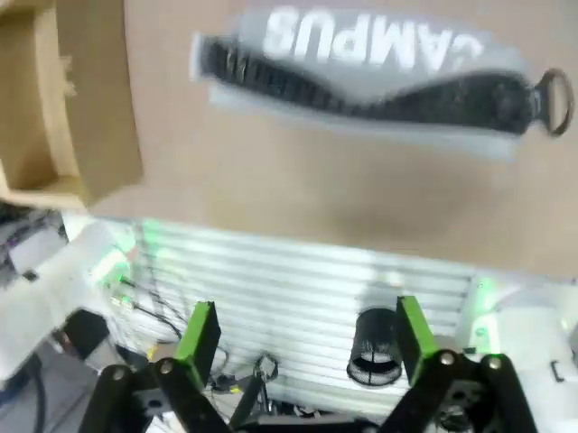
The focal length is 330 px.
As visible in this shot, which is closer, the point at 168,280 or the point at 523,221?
the point at 523,221

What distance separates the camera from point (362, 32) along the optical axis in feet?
0.623

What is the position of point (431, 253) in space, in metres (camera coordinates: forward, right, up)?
(0.275, 0.128, -0.029)

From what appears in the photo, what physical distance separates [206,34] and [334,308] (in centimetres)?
42.7

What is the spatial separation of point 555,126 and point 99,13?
41.9 cm

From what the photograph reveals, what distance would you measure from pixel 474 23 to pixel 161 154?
31.0 centimetres

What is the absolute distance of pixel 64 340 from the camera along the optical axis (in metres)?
1.643

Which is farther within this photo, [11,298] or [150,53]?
[11,298]

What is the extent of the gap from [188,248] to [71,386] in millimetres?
3351

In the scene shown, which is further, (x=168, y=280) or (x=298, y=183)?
(x=168, y=280)

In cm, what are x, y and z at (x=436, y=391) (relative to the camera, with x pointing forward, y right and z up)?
(8.1, 4.4, -5.1)

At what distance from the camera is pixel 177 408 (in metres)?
0.082

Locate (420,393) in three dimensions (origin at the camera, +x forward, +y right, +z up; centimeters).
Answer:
(8.2, 3.9, -5.1)

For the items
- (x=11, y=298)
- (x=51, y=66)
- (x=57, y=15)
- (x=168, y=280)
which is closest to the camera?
(x=57, y=15)

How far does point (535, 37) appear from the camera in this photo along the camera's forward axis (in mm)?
168

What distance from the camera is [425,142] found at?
0.773 ft

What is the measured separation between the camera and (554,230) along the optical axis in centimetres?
22.6

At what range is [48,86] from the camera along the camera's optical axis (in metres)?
0.320

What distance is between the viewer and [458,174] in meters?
0.238

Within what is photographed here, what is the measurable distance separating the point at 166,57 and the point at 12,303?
0.462 metres

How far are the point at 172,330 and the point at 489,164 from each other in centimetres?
66.4

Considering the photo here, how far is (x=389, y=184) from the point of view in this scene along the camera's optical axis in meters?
0.260

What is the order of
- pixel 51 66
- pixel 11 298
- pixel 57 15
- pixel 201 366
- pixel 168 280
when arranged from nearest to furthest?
pixel 201 366 → pixel 57 15 → pixel 51 66 → pixel 11 298 → pixel 168 280
